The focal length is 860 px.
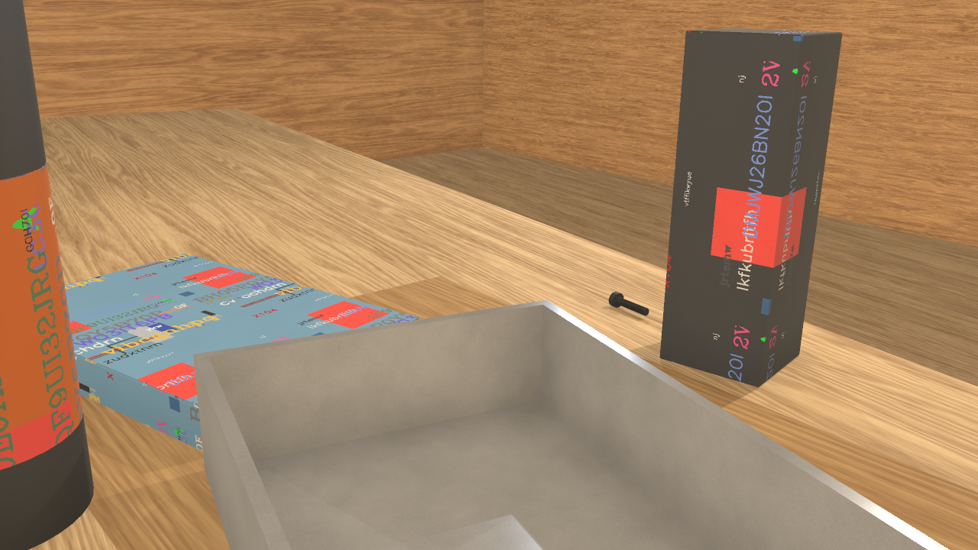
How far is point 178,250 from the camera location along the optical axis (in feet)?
2.569

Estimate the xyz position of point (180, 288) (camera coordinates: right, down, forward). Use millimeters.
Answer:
(-217, 9, 605)

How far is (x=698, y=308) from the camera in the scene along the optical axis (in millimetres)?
535

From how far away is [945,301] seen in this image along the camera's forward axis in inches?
98.69

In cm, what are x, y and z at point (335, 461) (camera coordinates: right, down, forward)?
(-7.6, 9.2, 42.6)

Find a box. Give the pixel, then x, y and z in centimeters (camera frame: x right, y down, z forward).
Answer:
(746, 197), at (14.9, -4.5, 49.8)

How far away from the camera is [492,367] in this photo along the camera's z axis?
473mm

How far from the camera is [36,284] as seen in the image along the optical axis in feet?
1.131

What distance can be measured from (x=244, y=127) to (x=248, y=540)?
1.303m

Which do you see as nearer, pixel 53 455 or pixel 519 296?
pixel 53 455

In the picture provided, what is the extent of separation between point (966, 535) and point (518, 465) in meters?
0.202

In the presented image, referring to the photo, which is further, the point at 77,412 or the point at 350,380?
the point at 350,380

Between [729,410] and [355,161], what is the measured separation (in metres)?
0.831

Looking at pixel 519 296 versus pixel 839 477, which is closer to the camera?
pixel 839 477

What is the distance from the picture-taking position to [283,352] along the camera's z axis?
1.366 ft

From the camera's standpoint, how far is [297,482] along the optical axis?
0.407 metres

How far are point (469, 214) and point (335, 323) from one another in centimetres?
40.5

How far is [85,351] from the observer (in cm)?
49.6
